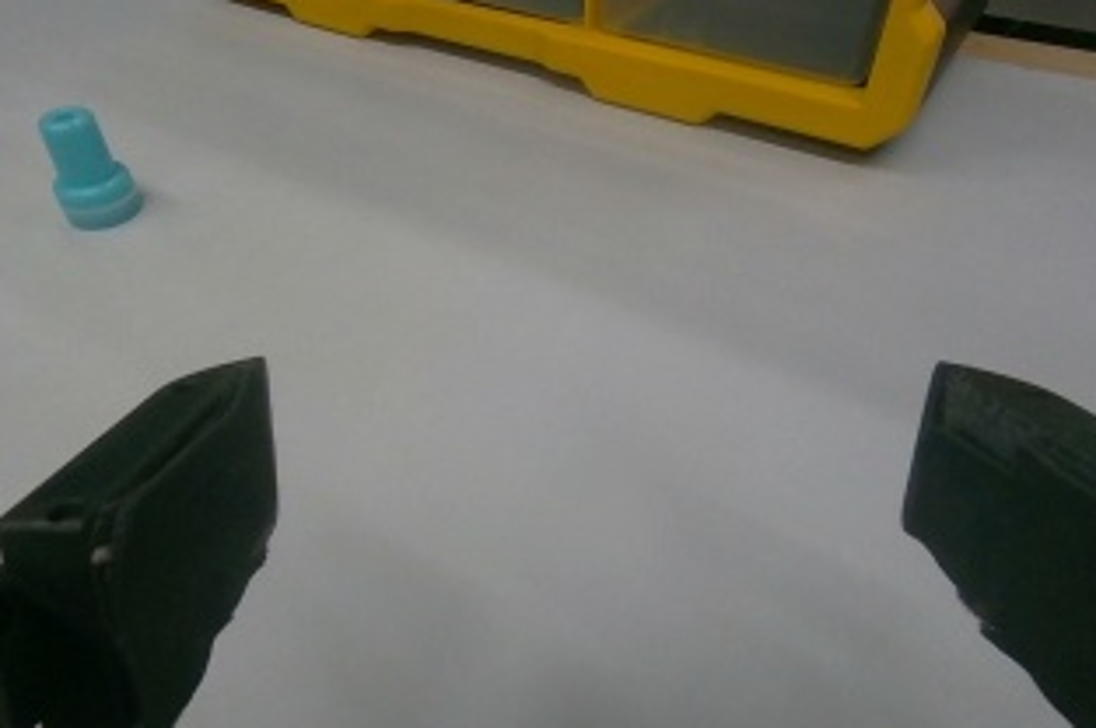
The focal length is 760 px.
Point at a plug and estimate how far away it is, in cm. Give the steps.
Position in the image: (92, 169)
Endpoints: (53, 184), (112, 154)
Size in the image = √((112 - 53)² + (184 - 154)²) = 66 px
True size ≈ 2.3 cm
Depth = focal length · true size / size in the image = 760 · 2.3 / 66 = 26.5 cm
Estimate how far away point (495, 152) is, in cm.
30.4
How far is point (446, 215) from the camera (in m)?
0.271
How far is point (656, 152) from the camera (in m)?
0.300
